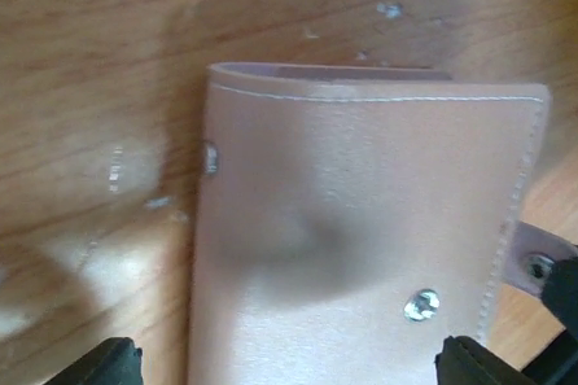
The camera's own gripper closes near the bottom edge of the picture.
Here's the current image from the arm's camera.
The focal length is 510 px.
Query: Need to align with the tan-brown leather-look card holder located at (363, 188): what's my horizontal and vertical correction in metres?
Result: In the wrist camera view, aligning the jaws with the tan-brown leather-look card holder takes a move of 0.014 m to the right and 0.030 m up.
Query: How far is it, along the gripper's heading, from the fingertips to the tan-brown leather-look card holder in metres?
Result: Along the gripper's pointing direction, the tan-brown leather-look card holder lies ahead of the fingertips by 0.016 m.
